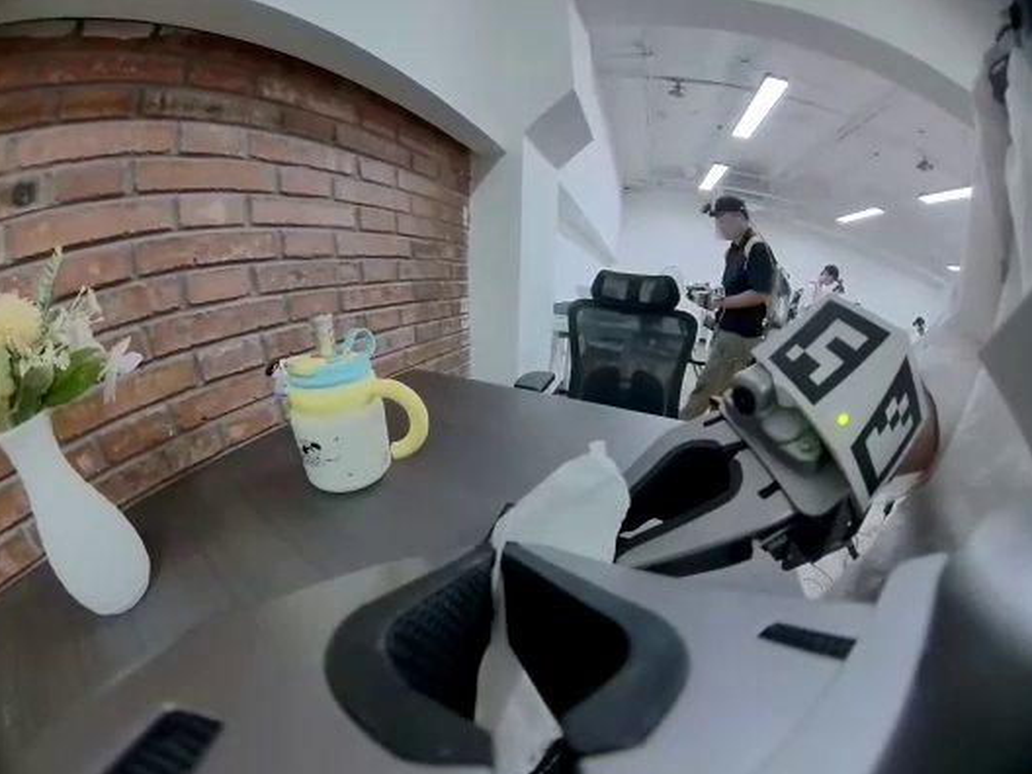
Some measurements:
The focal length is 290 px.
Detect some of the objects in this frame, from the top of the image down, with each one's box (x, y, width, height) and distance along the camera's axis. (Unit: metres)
black office chair: [516, 270, 182, 148], 1.133 m
yellow and white mug: [285, 330, 143, 163], 0.310 m

